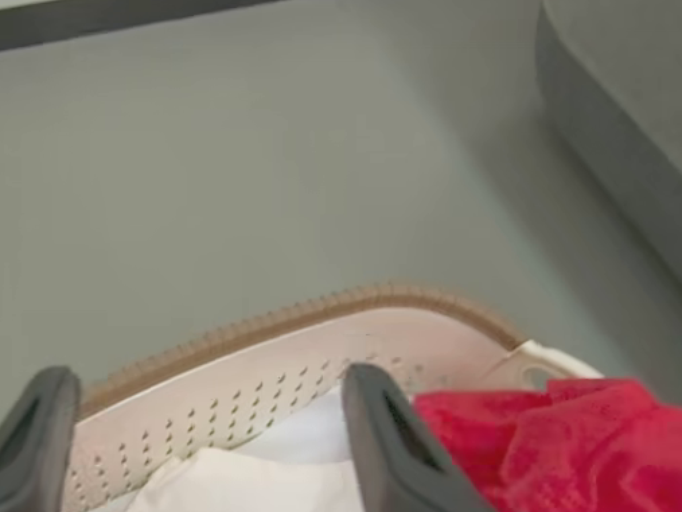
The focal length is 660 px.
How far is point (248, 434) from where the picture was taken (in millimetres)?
366

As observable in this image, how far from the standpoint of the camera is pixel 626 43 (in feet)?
1.657

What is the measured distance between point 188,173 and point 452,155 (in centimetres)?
23.1

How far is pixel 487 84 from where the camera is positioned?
680 millimetres

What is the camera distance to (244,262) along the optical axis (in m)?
0.496

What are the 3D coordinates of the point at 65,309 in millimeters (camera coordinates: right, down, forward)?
(-192, 36, 435)

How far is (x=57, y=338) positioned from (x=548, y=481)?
320 mm

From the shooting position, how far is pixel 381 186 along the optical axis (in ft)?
1.882

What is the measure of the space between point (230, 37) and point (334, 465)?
0.445 metres

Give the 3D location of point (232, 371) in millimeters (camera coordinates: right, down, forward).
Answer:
(-50, 54, 304)

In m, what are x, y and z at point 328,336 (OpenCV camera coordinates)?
(-0.006, 0.039, 0.325)

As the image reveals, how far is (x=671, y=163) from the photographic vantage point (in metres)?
0.497

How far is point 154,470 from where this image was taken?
0.331 m

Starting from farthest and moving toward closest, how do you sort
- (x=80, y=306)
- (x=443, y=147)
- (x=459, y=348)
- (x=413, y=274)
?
(x=443, y=147) > (x=413, y=274) > (x=80, y=306) > (x=459, y=348)

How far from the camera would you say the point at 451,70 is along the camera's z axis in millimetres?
682

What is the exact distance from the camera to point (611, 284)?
0.566 m

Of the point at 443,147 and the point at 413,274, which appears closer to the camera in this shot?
the point at 413,274

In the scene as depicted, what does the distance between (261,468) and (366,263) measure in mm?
215

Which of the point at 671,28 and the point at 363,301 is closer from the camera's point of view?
the point at 363,301

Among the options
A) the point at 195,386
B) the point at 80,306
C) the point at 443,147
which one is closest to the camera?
the point at 195,386

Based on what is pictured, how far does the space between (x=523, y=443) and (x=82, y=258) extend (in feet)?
1.104

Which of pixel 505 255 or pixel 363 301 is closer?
pixel 363 301

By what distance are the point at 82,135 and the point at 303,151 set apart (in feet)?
0.612
